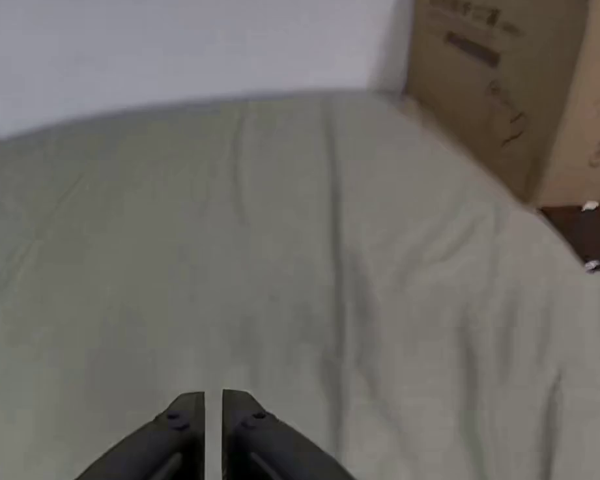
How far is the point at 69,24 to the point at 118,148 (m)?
about 0.406 metres
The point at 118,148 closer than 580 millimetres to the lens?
no
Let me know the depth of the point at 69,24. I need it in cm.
about 72.0 centimetres
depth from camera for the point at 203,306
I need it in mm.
about 429 millimetres
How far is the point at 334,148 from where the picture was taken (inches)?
about 28.8 inches
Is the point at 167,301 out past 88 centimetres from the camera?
no
